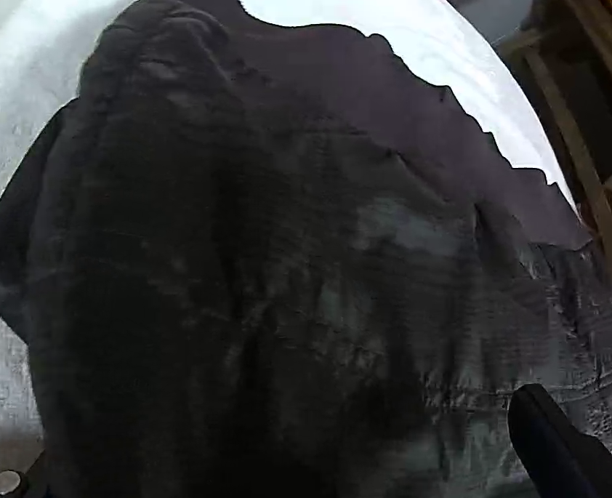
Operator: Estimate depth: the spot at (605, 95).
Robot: 92.0 centimeters, roughly.
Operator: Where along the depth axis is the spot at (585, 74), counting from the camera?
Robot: Around 96.3 centimeters.
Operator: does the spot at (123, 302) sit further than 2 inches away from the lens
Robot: yes
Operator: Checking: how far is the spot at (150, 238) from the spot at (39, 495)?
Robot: Estimated: 6.2 centimeters.
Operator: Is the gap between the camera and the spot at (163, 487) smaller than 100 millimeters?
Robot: yes
